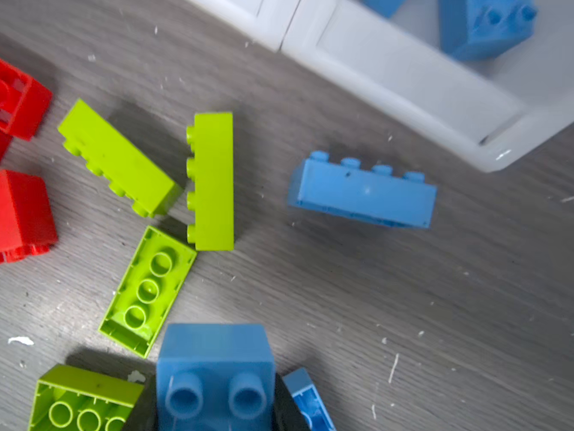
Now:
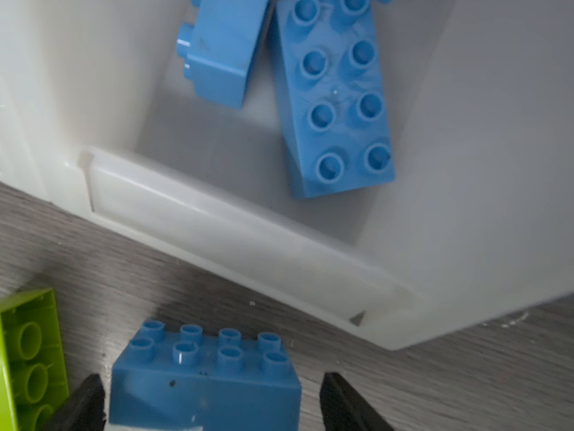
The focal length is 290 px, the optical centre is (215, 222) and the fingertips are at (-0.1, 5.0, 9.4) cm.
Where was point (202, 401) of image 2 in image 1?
[367, 189]
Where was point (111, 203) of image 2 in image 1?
[331, 41]
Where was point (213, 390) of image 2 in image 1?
[375, 182]
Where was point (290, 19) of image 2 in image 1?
out of view
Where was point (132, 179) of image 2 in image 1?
[361, 17]
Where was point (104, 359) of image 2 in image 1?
[262, 190]
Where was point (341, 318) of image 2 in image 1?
[471, 141]
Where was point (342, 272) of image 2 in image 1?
[486, 94]
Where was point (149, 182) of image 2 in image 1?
[371, 21]
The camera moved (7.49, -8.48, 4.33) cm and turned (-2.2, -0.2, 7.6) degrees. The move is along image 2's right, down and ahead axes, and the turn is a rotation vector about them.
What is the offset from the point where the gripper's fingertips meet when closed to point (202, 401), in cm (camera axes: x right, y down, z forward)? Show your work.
In image 1: (367, 189)
Lens distortion: small
With the camera's turn undone = (367, 189) rotated by (2.2, 0.2, -7.6) degrees = (363, 158)
Parallax in y = 158 - 401 = -243 px
Pixels from centre = 158 - 222 = -64 px
Depth = (focal length * move down - pixels from centre * move ahead) / parallax = (290 * (-8.48) - (-64) * 4.33) / (-243) = (-2459.2 - (-277.12)) / (-243) = -2182.08 / (-243) = 9.0 cm
Right of the camera: about -0.4 cm
Down from the camera: about 5.2 cm
From the fingertips = (right, down, depth) - fingertips = (-0.4, 5.2, 9.0) - (-0.1, 5.0, 9.4) = (-0.3, 0.2, -0.4) cm
If I closed now, would that point be between the fingertips? yes
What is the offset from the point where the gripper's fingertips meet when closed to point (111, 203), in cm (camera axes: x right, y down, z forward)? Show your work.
In image 1: (331, 41)
Lens distortion: small
With the camera's turn undone = (331, 41) rotated by (2.2, 0.2, -7.6) degrees = (309, 11)
Parallax in x = 309 - 111 = 198 px
Pixels from centre = 309 - 215 = 94 px
Depth = (focal length * move right - pixels from centre * move ahead) / parallax = (290 * 7.49 - 94 * 4.33) / 198 = (2172.1 - 407.02) / 198 = 1765.08 / 198 = 8.9 cm
Right of the camera = (x - centre x) * depth / focal length = (111 - 215) * 8.9 / 290 = -3.2 cm
Down from the camera = (y - centre y) * depth / focal length = (203 - 222) * 8.9 / 290 = -0.6 cm
From the fingertips = (right, down, depth) - fingertips = (-3.2, -0.6, 8.9) - (-0.1, 5.0, 9.4) = (-3.1, -5.6, -0.5) cm
If I closed now, would that point be between the fingertips? no
